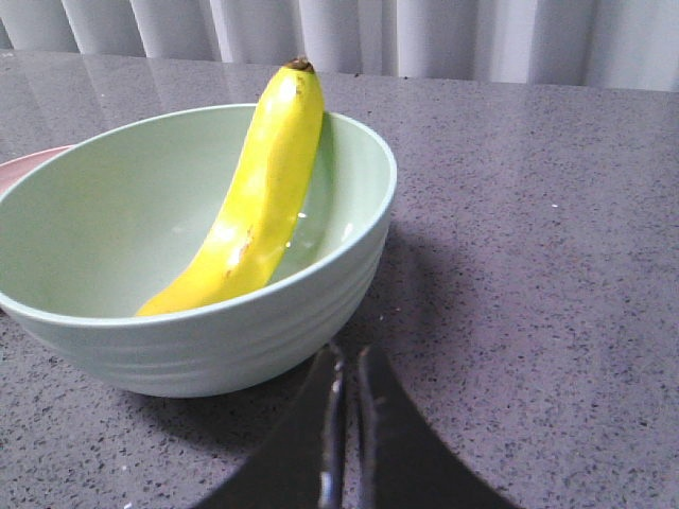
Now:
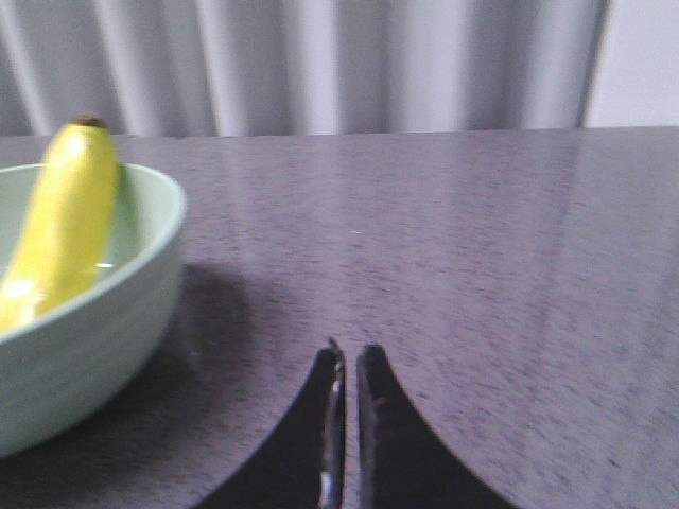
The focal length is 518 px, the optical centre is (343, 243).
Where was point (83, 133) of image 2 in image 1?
[294, 77]
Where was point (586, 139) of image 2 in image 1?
out of view
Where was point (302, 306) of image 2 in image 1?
[494, 285]
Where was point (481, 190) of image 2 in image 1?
out of view
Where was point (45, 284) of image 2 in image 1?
[251, 231]
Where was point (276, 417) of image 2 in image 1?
[469, 408]
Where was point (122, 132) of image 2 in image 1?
hidden
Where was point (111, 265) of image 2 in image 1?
[305, 216]
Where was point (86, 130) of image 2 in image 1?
[297, 75]
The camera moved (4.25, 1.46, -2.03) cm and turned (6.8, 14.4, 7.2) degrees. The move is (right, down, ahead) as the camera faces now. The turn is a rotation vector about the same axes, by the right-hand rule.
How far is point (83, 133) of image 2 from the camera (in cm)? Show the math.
In image 1: (294, 77)
Lens distortion: small
Corrected for the turn = (294, 77) rotated by (-6.8, -14.4, -7.2) degrees = (143, 151)
Parallax in x = 143 - 83 = 60 px
Pixels from centre = 143 - 343 = -200 px
Depth = (focal length * move right - pixels from centre * move ahead) / parallax = (518 * 4.25 - (-200) * (-2.03)) / 60 = (2201.5 - 406) / 60 = 1795.5 / 60 = 29.9 cm
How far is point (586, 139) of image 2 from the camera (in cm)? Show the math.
In image 1: out of view, so can't triangulate
Depth by eye: about 58.3 cm
